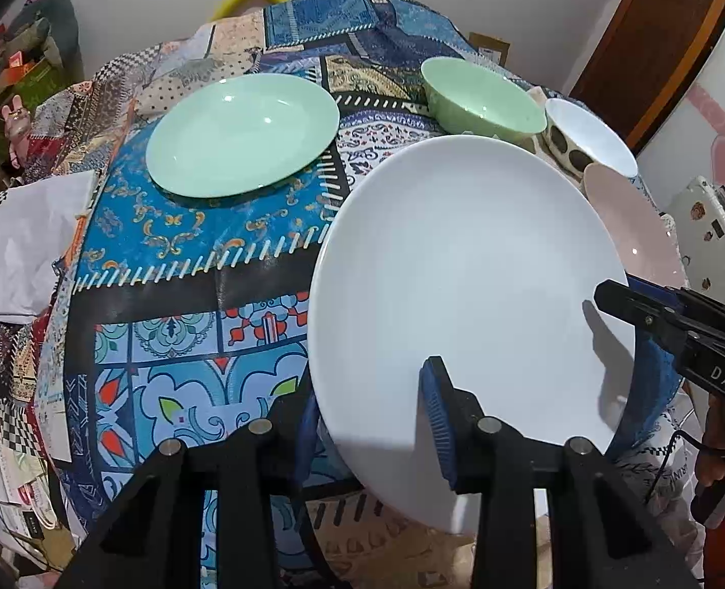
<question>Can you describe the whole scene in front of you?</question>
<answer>A surface is covered with a colorful patchwork cloth in blue, black and patterned pieces. A large white plate sits in front of the black gripper, with a mint-green plate, a green bowl, a white bowl with dark spots and a pinkish dish around it. Various other items are cluttered along the left edge.</answer>
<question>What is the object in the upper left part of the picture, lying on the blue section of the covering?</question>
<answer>It is a pale mint-green plate.</answer>
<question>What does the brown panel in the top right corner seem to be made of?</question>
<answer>It seems to be made of wood.</answer>
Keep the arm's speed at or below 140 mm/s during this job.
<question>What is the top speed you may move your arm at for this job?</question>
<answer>140 mm/s</answer>
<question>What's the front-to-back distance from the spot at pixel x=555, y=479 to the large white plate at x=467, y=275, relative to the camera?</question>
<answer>The large white plate at x=467, y=275 is farther by 8.2cm.</answer>
